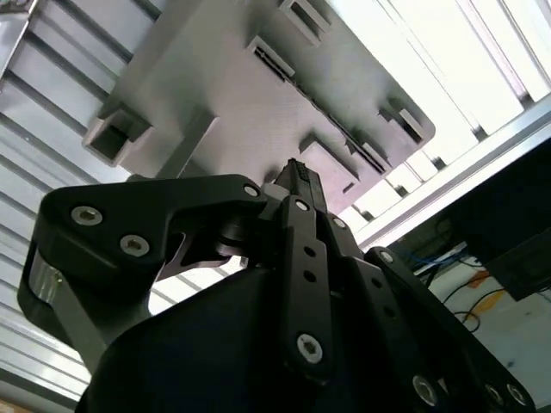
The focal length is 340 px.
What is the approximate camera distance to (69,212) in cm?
7.5

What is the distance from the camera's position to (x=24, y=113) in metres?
0.286

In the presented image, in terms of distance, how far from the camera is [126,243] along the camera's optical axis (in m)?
0.075

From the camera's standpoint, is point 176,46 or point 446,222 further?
point 446,222

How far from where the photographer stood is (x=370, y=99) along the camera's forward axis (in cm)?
26.5

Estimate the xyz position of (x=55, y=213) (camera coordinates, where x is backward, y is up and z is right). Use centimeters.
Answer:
(-7.3, -0.2, -4.7)

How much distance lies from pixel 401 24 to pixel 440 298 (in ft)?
4.413

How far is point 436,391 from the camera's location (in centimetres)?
6.7

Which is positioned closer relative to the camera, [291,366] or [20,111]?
[291,366]

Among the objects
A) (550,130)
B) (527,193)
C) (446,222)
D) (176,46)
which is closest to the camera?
(176,46)

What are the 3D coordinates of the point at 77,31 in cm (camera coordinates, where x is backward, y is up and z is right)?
(-25.2, 12.9, -14.8)

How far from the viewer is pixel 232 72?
258 mm

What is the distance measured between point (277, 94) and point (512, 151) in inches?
8.18

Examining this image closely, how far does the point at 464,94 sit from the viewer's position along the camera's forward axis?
26.6cm

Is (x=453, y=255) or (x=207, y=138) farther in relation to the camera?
(x=453, y=255)

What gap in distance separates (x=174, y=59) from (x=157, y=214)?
20.6cm

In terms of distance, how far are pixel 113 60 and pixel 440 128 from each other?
0.880 feet

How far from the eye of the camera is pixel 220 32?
244 millimetres

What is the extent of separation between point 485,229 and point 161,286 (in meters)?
1.010

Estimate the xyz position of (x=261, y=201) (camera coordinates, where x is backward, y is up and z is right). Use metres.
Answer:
(-0.116, 0.001, -0.004)

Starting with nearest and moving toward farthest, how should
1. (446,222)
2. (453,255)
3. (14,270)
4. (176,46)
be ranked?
(176,46) < (14,270) < (453,255) < (446,222)

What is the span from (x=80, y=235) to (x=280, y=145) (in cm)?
22.8

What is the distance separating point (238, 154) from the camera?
11.52 inches
